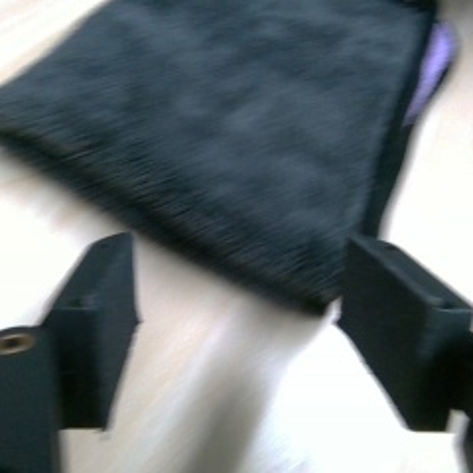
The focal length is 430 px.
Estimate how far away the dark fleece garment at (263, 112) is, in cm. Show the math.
Actual span ≈ 15.8 cm
Edge pixels: (78, 30), (395, 171)
Apparent span = √((395 - 78)² + (171 - 30)²) = 347 px
Distance from the camera = focal length · actual span / apparent span = 430 · 15.8 / 347 = 19.6 cm
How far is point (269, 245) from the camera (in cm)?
15.0
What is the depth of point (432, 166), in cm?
20.3
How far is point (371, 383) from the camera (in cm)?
14.4
